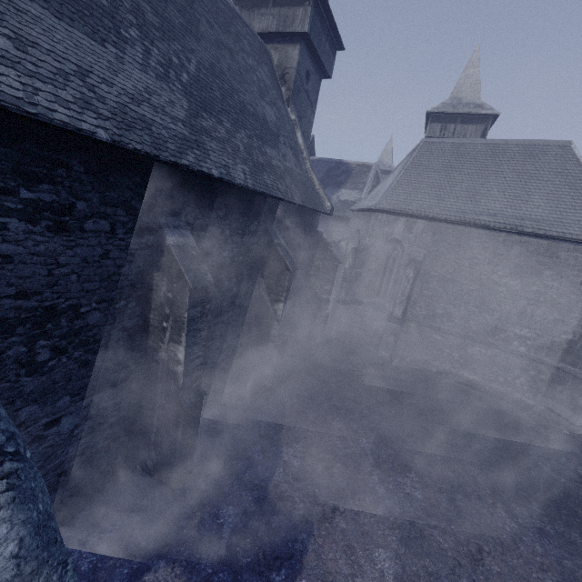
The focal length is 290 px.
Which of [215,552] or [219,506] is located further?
[219,506]

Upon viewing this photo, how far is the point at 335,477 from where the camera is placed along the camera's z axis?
7742 millimetres

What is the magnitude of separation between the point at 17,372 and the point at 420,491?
9.28 metres

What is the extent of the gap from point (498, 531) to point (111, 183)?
1127 centimetres

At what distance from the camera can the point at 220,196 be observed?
7043 millimetres

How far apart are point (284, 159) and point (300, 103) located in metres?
5.08

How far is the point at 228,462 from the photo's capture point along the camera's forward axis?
758 centimetres

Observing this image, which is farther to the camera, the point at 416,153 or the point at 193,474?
the point at 416,153

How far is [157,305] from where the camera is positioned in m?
5.91

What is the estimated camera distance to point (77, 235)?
4.39 metres

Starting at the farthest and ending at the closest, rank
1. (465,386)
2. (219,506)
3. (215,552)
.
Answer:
(465,386) > (219,506) > (215,552)

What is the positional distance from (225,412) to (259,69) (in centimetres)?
1254

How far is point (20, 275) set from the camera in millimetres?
3883

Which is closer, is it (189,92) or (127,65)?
(127,65)

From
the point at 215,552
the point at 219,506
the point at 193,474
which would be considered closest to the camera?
the point at 215,552

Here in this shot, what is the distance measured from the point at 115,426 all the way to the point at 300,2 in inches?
636

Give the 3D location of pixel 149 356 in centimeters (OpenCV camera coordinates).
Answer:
(-302, 139, 622)

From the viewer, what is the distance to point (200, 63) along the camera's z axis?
24.2 ft

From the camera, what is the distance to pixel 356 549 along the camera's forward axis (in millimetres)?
6094

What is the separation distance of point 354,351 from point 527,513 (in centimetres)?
914

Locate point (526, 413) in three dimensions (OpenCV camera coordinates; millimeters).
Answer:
(10438, 5431, 12922)

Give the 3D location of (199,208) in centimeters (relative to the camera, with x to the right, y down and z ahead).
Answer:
(-205, -184, 652)

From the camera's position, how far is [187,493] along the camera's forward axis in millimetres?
6586
